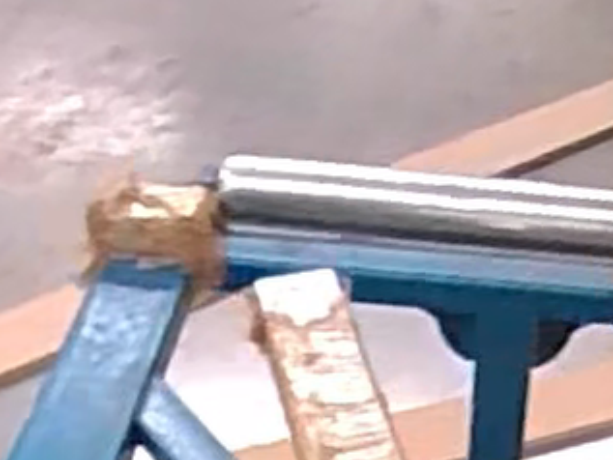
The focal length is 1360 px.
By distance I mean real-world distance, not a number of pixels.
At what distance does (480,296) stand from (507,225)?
56 mm

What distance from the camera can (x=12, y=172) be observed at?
246.4cm

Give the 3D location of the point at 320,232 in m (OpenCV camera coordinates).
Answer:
(0.010, 0.002, 0.945)

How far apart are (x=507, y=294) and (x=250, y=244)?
0.583 ft

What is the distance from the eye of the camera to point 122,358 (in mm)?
854

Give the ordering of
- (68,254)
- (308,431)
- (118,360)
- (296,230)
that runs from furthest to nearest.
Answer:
(68,254)
(296,230)
(118,360)
(308,431)

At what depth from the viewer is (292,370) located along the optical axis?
79.4cm

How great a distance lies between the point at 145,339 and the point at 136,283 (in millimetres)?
75

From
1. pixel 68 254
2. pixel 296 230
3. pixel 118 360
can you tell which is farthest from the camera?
pixel 68 254

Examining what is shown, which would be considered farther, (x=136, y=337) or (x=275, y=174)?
(x=275, y=174)

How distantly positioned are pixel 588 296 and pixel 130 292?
0.30m

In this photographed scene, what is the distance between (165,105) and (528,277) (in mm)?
1791

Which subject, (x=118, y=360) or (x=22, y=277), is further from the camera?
(x=22, y=277)

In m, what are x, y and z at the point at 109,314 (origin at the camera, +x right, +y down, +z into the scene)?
(-0.120, 0.052, 0.879)

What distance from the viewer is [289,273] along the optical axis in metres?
0.88

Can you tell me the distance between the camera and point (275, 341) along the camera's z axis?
2.653 feet

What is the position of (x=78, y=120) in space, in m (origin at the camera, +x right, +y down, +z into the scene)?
(-0.420, -0.206, 2.652)

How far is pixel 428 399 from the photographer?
1755 millimetres

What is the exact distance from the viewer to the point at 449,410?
1.76 m

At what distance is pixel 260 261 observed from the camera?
927 mm

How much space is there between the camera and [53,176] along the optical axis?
237.9 centimetres

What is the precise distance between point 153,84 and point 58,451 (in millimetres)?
1923

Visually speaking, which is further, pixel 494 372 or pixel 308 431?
pixel 494 372
